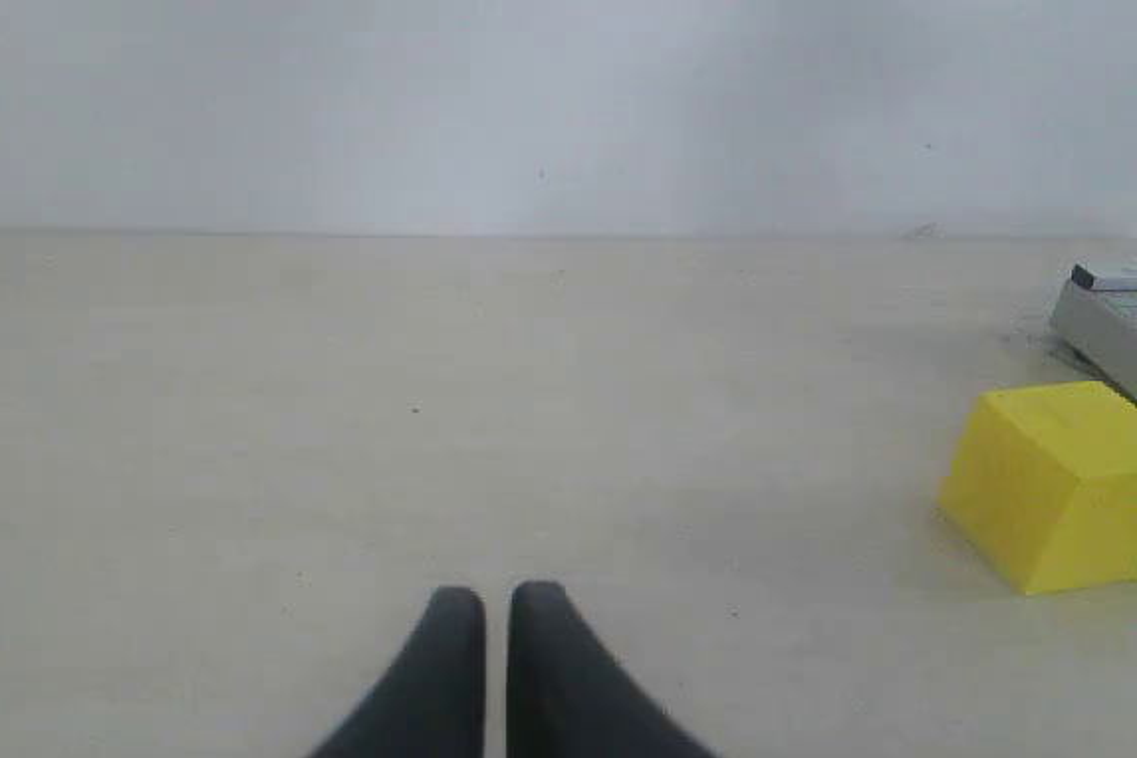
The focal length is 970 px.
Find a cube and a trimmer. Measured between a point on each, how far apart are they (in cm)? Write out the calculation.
Cube: pixel (1052, 483), depth ≈ 37.2 cm
Trimmer: pixel (1108, 320), depth ≈ 53.7 cm
Gap across the image ≈ 14.7 cm
Depth gap = 53.7 - 37.2 = 16.5 cm
Distance = √(gap across the image² + depth gap²) = √(14.7² + 16.5²) = 22.1 cm
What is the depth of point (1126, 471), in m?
0.363
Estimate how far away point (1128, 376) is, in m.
0.524
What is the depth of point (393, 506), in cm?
42.3
